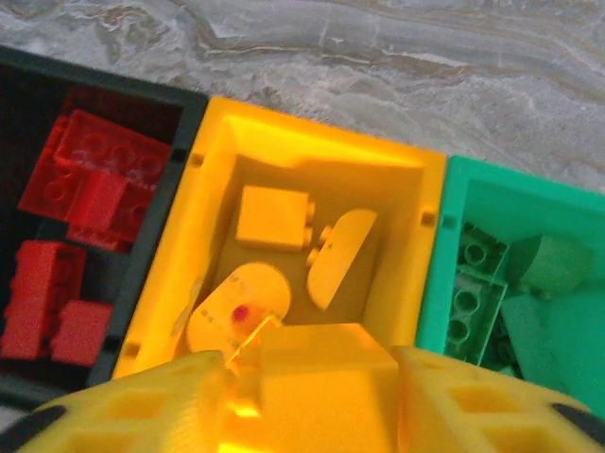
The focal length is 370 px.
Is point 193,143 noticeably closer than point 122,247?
Yes

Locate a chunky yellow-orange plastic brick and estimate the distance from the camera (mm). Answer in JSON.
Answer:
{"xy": [326, 362], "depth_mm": 78}

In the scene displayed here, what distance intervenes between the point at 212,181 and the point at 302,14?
179 millimetres

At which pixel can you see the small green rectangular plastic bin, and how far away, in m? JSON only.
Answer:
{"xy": [529, 189], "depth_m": 0.176}

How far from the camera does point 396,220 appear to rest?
20.6cm

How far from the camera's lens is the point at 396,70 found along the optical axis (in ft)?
0.905

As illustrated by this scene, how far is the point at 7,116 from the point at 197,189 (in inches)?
4.69

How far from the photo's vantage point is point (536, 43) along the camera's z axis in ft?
0.930

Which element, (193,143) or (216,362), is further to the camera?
(193,143)

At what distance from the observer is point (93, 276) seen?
0.776ft

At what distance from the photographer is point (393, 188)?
19.7 centimetres

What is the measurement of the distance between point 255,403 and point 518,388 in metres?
0.052

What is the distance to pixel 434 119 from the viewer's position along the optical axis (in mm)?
268

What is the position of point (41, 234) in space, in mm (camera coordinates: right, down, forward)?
(-169, 5, 236)

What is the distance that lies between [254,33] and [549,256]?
0.254 meters

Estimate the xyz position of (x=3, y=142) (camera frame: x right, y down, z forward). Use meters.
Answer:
(-0.161, -0.045, 0.196)

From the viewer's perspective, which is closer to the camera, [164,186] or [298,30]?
[164,186]

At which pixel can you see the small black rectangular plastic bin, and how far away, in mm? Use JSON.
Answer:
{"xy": [93, 75], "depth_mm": 184}

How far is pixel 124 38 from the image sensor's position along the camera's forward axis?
275 millimetres

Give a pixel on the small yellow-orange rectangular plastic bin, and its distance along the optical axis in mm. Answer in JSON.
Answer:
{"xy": [312, 156], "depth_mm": 195}

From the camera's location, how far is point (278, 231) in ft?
0.697
